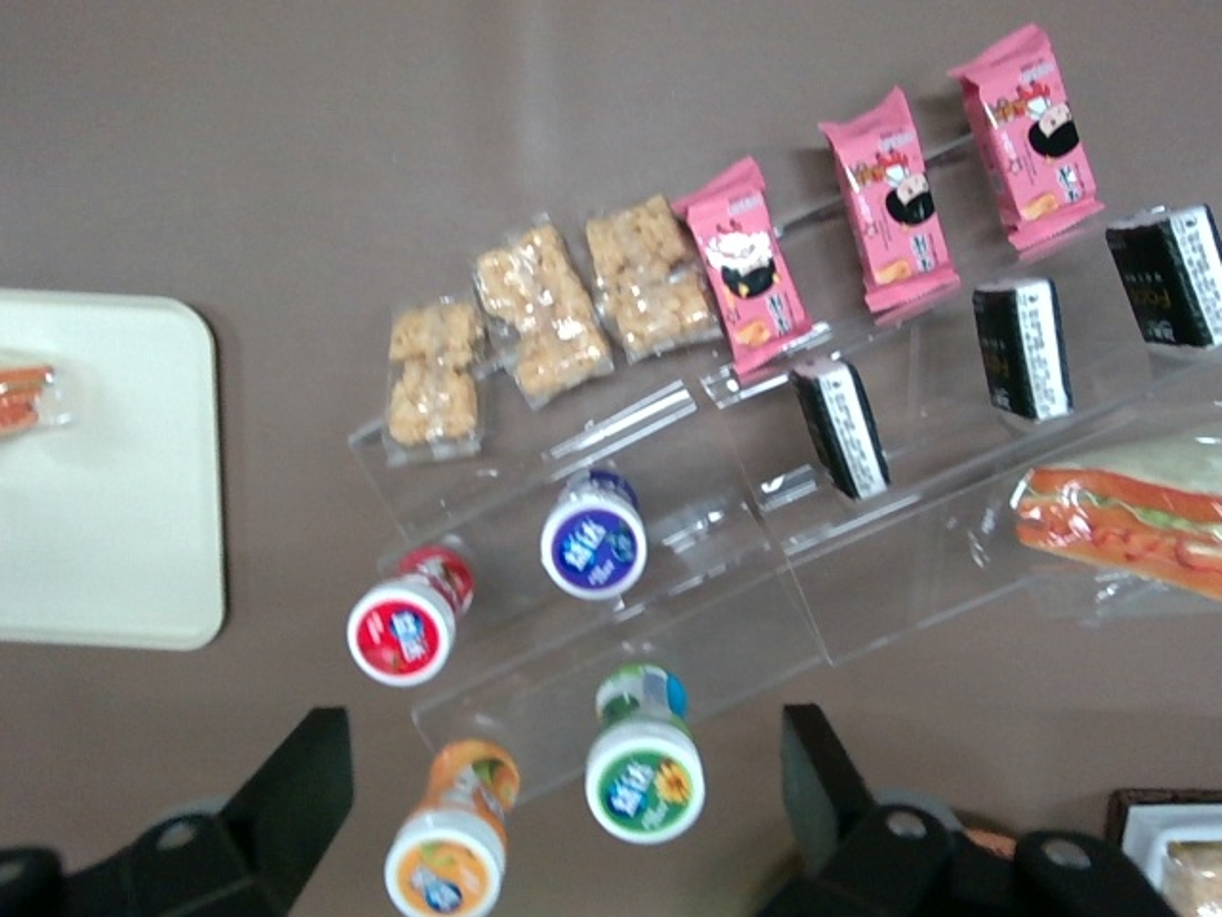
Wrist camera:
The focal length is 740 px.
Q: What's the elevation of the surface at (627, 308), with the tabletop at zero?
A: roughly 1.7 inches
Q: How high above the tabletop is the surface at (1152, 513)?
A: roughly 8.4 inches
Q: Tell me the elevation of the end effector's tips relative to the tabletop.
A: roughly 15.6 inches
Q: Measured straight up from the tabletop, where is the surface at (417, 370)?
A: roughly 1.5 inches
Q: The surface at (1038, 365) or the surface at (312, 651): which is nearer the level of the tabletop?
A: the surface at (312, 651)
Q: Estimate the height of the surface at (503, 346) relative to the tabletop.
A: roughly 0.9 inches
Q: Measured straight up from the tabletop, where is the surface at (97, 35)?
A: roughly 0.0 inches
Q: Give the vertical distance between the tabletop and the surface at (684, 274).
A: roughly 1.6 inches
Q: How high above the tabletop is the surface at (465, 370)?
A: roughly 1.5 inches
